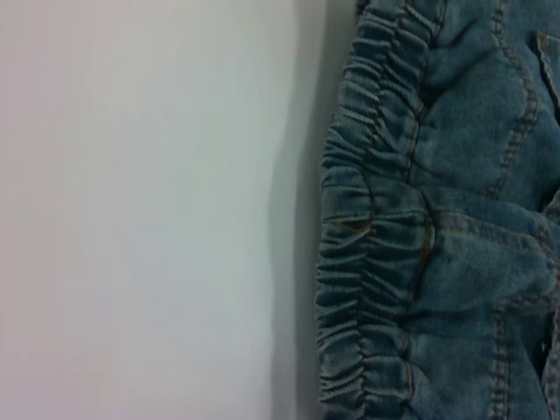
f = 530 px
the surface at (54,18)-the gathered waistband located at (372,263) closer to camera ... surface at (54,18)
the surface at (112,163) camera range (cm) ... 18.8
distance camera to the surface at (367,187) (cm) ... 24.1
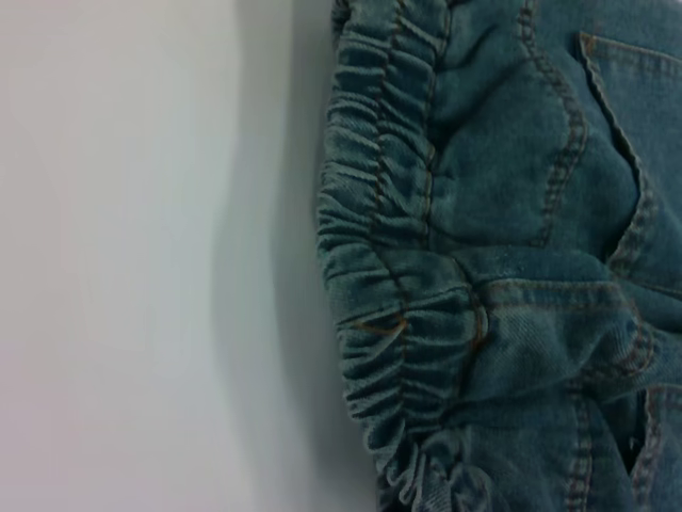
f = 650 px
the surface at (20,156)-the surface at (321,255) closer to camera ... surface at (20,156)
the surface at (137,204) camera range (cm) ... 19.0
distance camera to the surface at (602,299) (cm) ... 23.7
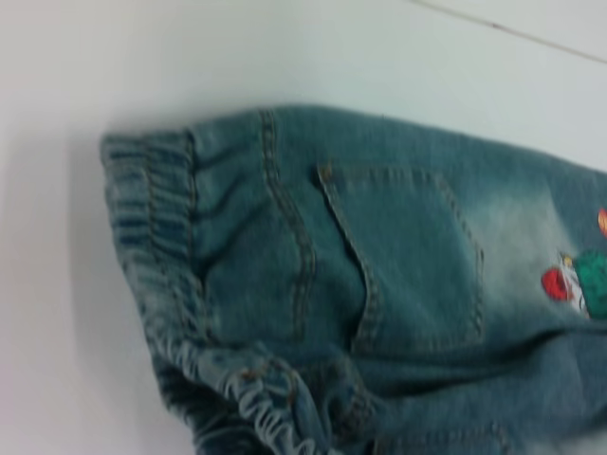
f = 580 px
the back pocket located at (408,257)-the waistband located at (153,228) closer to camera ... waistband
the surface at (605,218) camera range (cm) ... 51.3
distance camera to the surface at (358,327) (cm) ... 33.2
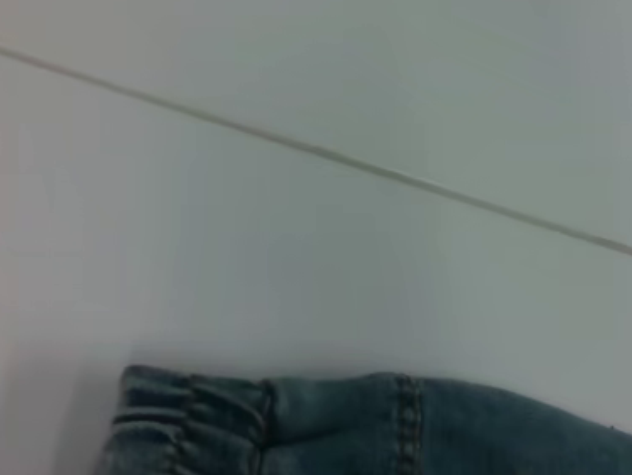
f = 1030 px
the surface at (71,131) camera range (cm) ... 31.9
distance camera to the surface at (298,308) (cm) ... 33.4
